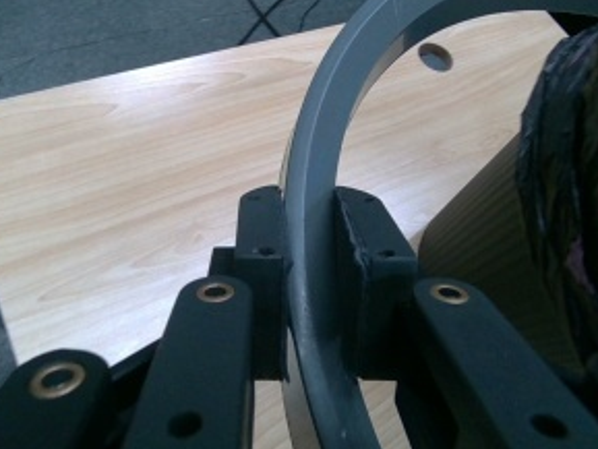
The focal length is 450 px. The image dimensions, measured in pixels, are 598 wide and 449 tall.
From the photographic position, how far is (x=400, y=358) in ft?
0.27

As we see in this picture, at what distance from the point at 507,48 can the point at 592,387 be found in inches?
26.88

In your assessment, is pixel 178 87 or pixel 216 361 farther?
pixel 178 87

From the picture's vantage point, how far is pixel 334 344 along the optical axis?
0.09m

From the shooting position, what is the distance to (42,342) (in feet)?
1.09

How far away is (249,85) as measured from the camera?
49.5cm

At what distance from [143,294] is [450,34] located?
1.726 ft

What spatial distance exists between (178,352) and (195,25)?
58.51 inches

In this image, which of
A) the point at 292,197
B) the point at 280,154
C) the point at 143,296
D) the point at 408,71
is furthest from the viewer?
the point at 408,71

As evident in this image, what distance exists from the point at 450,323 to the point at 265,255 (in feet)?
0.11

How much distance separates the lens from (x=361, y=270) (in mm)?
80

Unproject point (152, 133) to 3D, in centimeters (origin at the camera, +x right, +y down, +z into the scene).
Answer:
(-14.5, -8.9, 43.6)

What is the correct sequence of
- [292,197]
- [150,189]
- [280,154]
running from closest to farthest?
[292,197], [150,189], [280,154]

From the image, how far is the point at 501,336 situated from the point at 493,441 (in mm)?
18

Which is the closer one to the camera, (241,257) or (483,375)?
(483,375)

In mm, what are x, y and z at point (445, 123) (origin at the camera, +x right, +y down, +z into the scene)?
(174, -120, 545)

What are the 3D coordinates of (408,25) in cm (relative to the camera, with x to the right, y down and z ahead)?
(3.3, -6.0, 13.8)

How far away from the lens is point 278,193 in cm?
10.5

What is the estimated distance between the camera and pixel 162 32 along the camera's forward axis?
1.33 m

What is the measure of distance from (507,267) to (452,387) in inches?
11.91

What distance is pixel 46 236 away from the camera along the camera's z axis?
14.47 inches

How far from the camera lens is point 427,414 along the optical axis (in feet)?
0.24

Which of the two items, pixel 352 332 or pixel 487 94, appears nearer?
pixel 352 332
